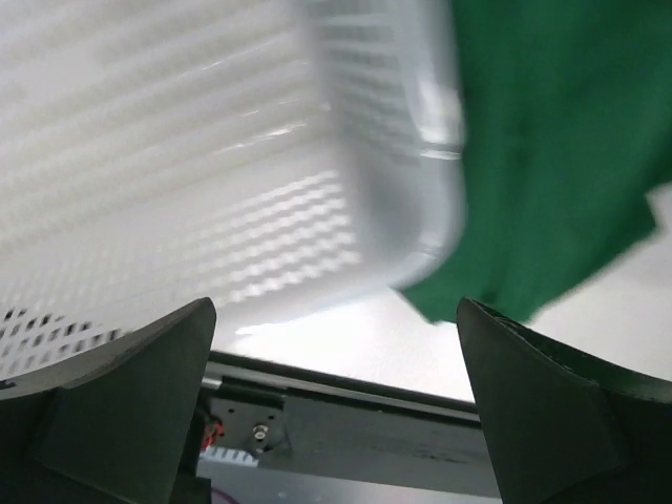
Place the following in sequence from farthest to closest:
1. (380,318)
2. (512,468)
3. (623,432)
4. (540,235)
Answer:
(380,318) > (540,235) > (512,468) > (623,432)

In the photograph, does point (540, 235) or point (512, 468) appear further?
point (540, 235)

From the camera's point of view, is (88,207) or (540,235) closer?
(88,207)

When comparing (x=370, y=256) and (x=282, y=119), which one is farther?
(x=370, y=256)

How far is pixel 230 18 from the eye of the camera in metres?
0.208

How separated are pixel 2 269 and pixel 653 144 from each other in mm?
445

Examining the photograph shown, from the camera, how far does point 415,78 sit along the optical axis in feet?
0.754

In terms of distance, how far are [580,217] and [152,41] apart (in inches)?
11.56

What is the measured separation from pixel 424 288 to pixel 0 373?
0.344 meters

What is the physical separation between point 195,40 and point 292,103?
5.9cm

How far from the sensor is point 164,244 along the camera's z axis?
0.937 ft

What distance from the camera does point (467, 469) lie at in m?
0.509

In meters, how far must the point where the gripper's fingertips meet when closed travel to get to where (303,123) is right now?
0.136

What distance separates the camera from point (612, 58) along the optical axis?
22.2 cm

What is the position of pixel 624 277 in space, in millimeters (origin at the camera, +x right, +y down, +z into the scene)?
(236, 16, 337)

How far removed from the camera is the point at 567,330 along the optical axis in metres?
0.372

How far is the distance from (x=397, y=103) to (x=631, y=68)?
0.130 metres

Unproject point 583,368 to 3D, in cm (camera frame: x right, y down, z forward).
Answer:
(5.0, 2.2, 8.3)

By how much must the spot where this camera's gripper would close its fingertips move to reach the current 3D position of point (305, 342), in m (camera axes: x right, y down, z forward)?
(-0.027, 0.055, 0.206)

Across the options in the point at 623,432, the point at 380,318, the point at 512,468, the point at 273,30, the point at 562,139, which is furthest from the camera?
the point at 380,318

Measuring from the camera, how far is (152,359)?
101 mm

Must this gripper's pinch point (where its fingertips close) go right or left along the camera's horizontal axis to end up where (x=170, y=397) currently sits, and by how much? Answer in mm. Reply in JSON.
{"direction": "left", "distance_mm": 44}

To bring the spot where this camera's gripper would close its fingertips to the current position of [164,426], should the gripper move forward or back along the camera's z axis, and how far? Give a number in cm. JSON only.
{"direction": "back", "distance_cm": 4.1}

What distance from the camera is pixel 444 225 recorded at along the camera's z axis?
291mm

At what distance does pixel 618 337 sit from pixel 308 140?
346 millimetres

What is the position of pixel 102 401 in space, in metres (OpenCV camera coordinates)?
(-0.047, 0.028, 0.080)

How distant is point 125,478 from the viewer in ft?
0.292
